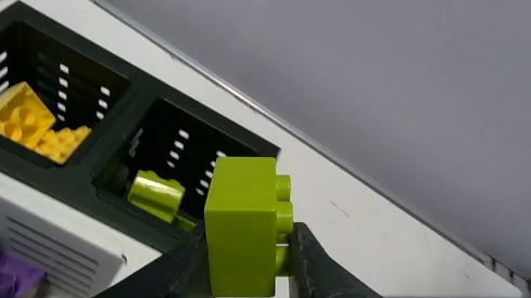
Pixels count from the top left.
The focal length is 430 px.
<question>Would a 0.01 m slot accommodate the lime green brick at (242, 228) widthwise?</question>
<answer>nope</answer>
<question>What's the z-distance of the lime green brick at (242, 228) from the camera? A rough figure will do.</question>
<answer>approx. 12 cm</answer>
